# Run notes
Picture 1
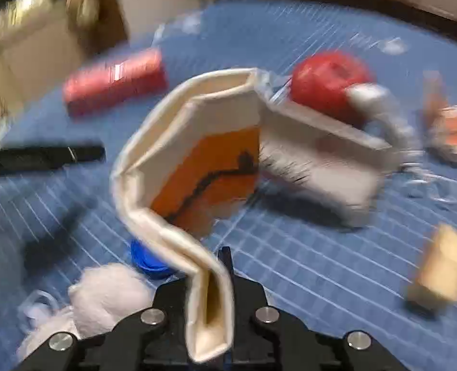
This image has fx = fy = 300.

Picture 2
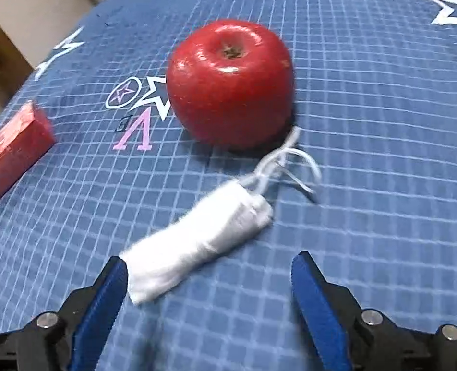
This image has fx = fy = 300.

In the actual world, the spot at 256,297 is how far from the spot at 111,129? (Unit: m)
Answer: 0.191
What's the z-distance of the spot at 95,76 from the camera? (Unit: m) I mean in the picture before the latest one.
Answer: 0.318
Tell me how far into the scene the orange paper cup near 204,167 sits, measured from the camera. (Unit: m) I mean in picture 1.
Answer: 0.106
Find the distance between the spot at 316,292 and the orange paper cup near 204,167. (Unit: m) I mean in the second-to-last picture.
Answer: 0.115
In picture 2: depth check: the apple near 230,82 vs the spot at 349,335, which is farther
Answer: apple near 230,82
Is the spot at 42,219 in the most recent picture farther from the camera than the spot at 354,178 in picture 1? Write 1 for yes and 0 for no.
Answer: 1
